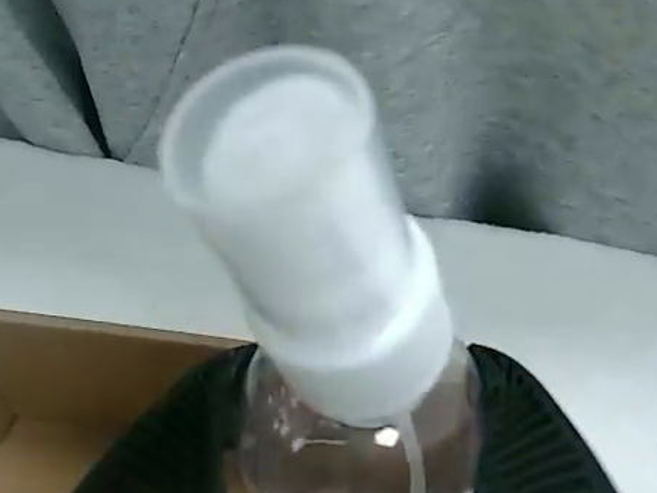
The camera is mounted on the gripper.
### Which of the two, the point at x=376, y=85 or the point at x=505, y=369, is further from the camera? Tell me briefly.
The point at x=376, y=85 is the farther one.

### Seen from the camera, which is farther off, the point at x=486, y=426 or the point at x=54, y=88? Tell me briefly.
I think the point at x=54, y=88.

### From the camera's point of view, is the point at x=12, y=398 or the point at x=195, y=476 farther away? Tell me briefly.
It's the point at x=12, y=398.

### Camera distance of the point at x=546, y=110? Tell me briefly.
23.1 cm from the camera.

